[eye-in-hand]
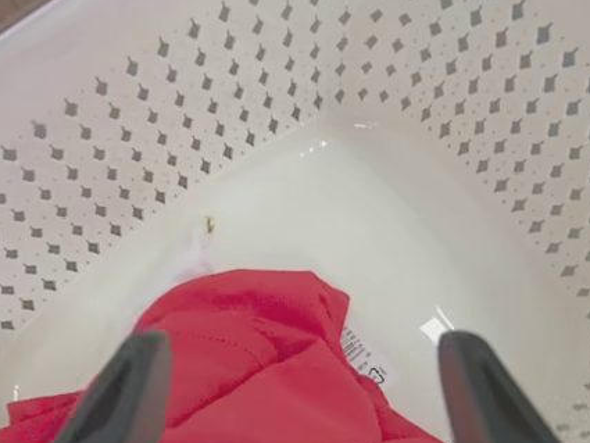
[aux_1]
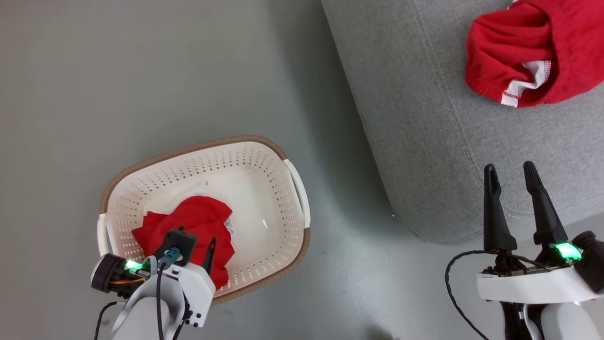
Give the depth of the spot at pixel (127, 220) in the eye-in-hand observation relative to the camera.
about 0.320 m

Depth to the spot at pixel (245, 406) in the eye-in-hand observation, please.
about 0.223 m

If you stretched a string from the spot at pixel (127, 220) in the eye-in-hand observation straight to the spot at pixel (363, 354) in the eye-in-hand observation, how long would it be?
about 0.130 m

